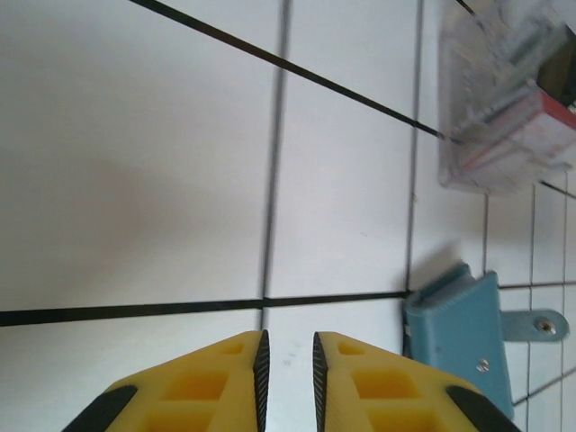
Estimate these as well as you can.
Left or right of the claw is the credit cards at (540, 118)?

right

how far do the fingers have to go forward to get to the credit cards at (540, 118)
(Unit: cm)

~13.2 centimeters

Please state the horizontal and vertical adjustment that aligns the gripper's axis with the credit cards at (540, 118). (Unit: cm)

right: 13.9 centimeters; up: 3.5 centimeters

